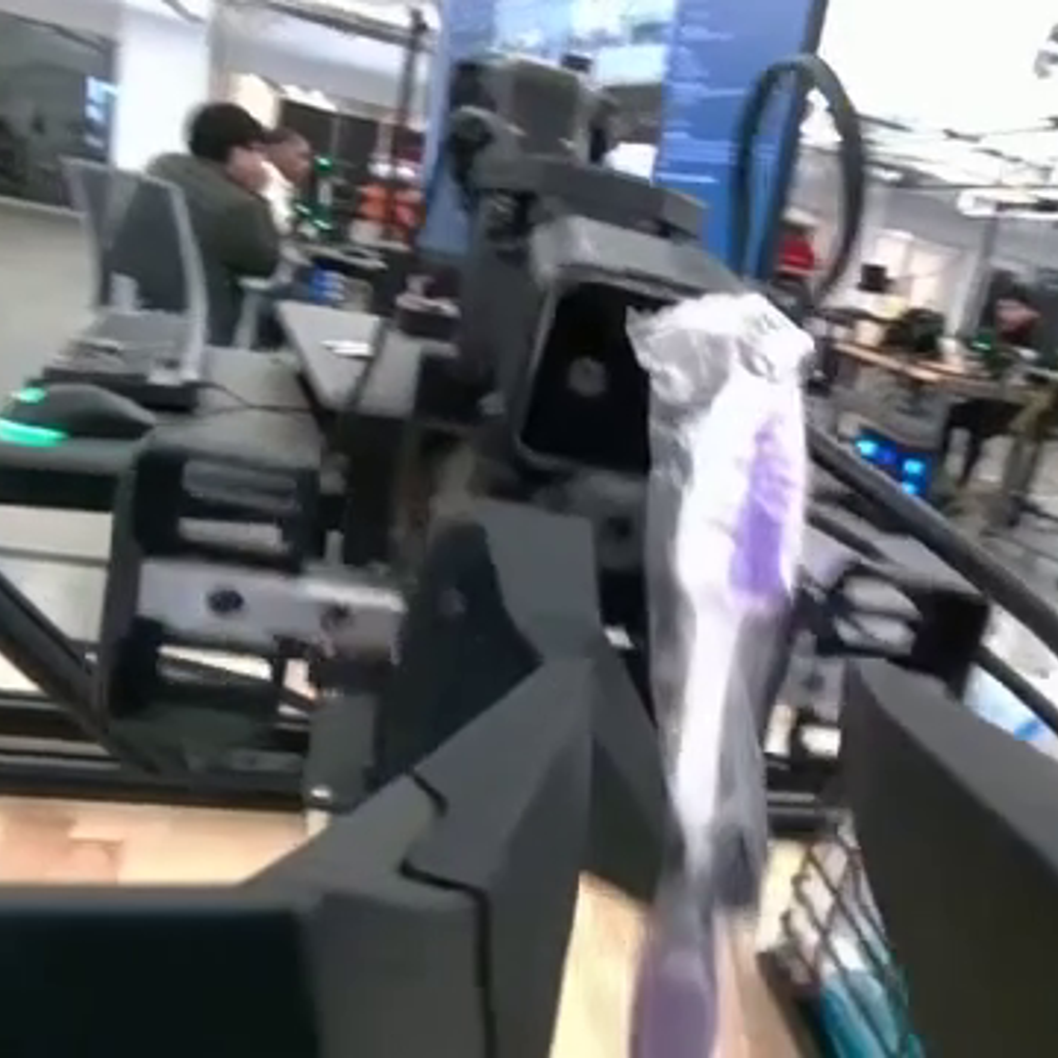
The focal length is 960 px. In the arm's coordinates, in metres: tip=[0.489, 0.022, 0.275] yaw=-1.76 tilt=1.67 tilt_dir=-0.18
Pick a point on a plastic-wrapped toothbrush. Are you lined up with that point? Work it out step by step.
Plastic-wrapped toothbrush: at (715, 559)
Going straight down, the gripper lands at: (654, 961)
Error right in the picture: about -0.002 m
Error up in the picture: about 0.013 m
Picture right, in the arm's axes = (cos(yaw), sin(yaw)) = (cos(-1.76), sin(-1.76)) = (-0.188, -0.982)
Picture up, in the arm's axes = (-sin(yaw), cos(yaw)) = (0.982, -0.188)
Move = error right * picture right + error up * picture up = -0.002 * (-0.188, -0.982) + 0.013 * (0.982, -0.188) = (0.013, 0.000) m
Goal = tip + move = (0.489, 0.022) + (0.013, 0.000) = (0.502, 0.022) m
Distance to move = sqrt(0.013^2 + 0.000^2) = 0.013 m
Lined up (within 0.02 m)? 0.013 < 0.02, so yes
